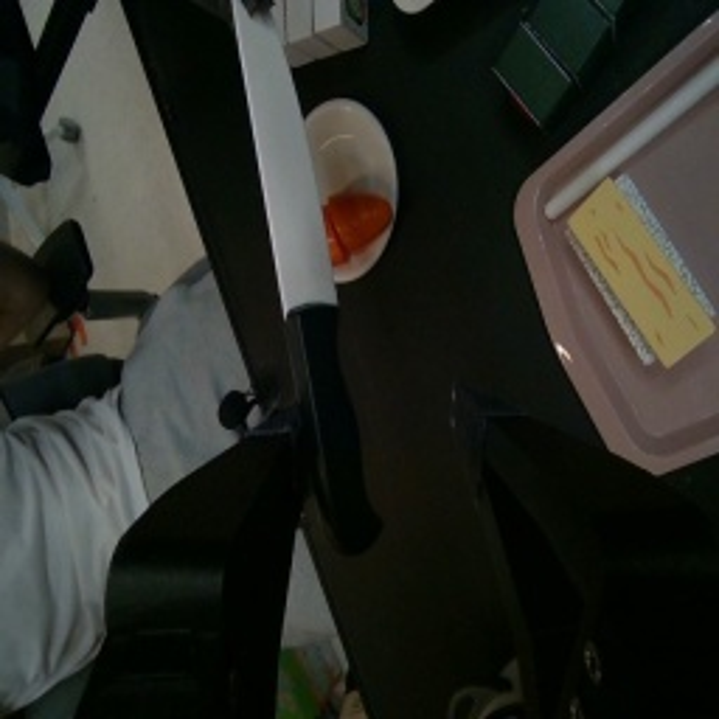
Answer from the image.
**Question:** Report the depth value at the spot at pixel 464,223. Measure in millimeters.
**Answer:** 315 millimeters

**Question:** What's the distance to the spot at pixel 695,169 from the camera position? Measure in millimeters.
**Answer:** 242 millimeters

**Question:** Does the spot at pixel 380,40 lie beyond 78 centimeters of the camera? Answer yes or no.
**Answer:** no

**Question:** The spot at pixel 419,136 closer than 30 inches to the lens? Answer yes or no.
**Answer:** yes

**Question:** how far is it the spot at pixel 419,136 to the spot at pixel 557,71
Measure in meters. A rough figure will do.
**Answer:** 0.10 meters

